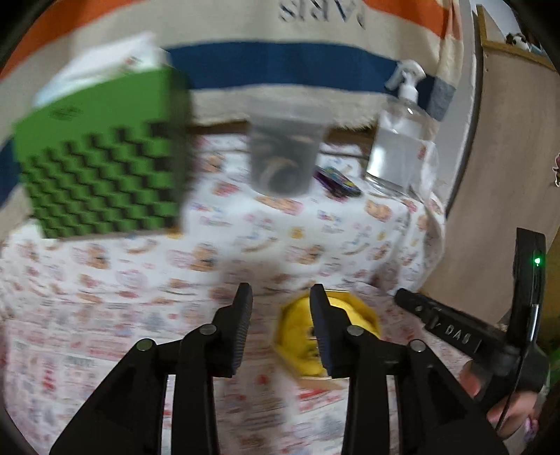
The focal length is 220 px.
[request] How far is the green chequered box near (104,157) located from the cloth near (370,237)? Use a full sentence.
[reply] In the real scene, the green chequered box near (104,157) and the cloth near (370,237) are separated by 30.8 cm, point to point.
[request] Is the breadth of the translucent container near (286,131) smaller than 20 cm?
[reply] Yes
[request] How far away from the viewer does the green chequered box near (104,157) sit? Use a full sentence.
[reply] The z-distance from the camera to the green chequered box near (104,157) is 11.4 cm.
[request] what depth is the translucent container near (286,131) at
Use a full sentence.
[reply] Relative to the camera, the translucent container near (286,131) sits at a depth of 19.1 cm.
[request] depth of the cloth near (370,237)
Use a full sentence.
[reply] Relative to the camera, the cloth near (370,237) sits at a depth of 27.4 cm.
